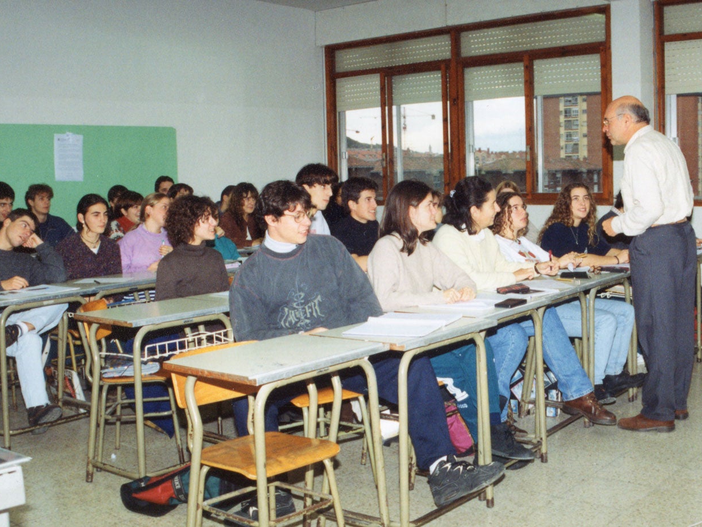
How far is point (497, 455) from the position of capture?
3.28 m

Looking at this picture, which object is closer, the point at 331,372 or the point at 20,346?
the point at 331,372

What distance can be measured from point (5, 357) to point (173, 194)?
2.29 m

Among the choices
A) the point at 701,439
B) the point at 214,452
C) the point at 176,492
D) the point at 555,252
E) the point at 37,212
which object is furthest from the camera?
the point at 37,212

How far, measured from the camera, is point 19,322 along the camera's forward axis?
420 centimetres

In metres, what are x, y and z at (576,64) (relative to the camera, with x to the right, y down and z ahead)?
(2.06, -1.82, 7.33)

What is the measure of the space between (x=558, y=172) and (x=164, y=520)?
566cm

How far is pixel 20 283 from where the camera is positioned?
4.36m

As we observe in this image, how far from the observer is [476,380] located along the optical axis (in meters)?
3.32

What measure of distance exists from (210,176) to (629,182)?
5.02 m

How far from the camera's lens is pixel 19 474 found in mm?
1301

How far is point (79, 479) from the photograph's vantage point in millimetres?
3411

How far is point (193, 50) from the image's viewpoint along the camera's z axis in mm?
7808

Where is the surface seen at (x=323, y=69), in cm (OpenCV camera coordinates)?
(-32, -223, 922)

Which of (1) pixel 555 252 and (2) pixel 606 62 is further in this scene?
(2) pixel 606 62

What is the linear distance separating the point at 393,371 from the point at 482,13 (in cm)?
567

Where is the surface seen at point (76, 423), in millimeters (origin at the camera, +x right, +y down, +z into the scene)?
(-1464, 851, 4273)

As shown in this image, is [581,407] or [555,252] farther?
[555,252]

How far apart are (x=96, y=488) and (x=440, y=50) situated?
20.2 feet

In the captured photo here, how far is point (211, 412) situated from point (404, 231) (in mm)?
1542

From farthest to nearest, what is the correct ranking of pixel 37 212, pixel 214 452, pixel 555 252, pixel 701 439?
1. pixel 37 212
2. pixel 555 252
3. pixel 701 439
4. pixel 214 452

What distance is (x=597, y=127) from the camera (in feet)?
24.1

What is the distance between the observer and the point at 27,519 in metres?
3.00
